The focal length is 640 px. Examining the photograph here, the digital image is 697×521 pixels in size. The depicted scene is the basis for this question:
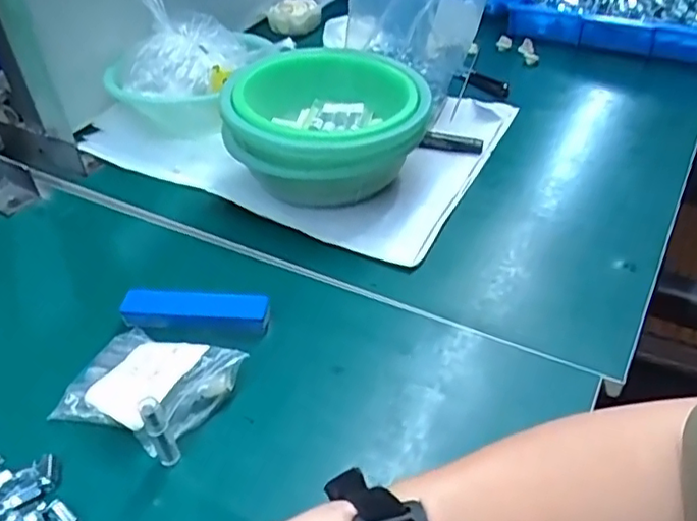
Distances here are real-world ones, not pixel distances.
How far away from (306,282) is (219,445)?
160 mm

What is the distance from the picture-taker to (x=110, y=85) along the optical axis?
667 mm

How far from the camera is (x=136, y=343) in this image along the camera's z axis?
18.66 inches

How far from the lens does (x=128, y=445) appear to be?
1.366ft

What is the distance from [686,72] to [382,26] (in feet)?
1.154

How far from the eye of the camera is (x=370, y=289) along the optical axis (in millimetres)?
511

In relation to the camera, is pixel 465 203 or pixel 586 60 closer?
pixel 465 203

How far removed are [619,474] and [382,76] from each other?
42.6 cm

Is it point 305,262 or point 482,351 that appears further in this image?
point 305,262

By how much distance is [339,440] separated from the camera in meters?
0.410

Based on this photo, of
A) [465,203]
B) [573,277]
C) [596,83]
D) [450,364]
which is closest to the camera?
[450,364]

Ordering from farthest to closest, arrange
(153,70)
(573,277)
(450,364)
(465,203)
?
1. (153,70)
2. (465,203)
3. (573,277)
4. (450,364)

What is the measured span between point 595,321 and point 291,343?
0.746 ft

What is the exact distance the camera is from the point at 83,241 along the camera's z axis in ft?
1.919

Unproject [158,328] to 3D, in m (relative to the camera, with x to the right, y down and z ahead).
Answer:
(-0.146, 0.052, 0.490)

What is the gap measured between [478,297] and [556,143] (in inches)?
9.94

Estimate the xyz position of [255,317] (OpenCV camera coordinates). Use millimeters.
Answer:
(-69, 43, 472)

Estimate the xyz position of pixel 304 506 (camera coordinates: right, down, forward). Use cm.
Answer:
(-2.6, 14.5, 37.7)

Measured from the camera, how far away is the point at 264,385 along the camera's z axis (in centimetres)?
44.2

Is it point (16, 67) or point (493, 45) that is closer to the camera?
point (16, 67)

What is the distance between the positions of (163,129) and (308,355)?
33.4cm

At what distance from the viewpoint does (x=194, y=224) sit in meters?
0.578

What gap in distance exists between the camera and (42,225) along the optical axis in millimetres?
598
